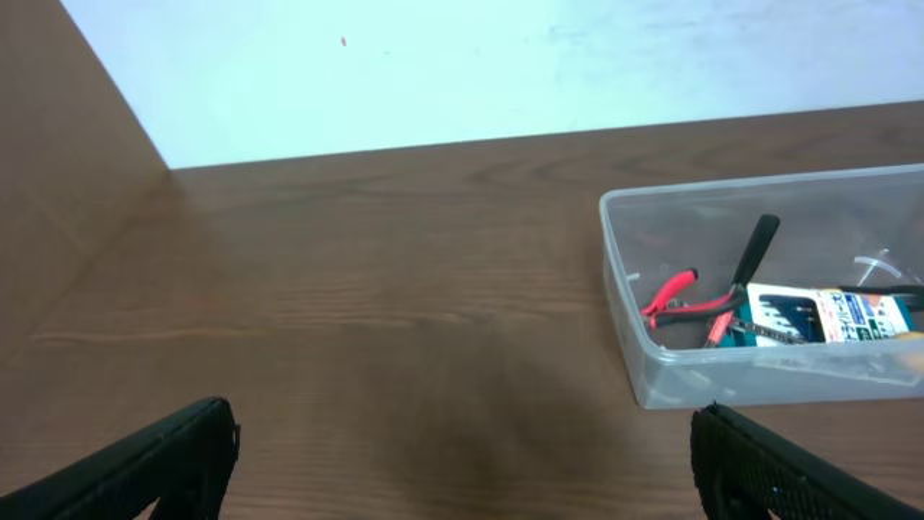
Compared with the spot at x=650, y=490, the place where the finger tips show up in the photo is higher.
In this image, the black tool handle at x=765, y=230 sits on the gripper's right.
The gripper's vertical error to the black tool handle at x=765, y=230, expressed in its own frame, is 3.5 inches down.
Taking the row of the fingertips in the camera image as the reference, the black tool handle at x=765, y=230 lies above it.
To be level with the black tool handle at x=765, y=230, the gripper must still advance 12.7 inches.
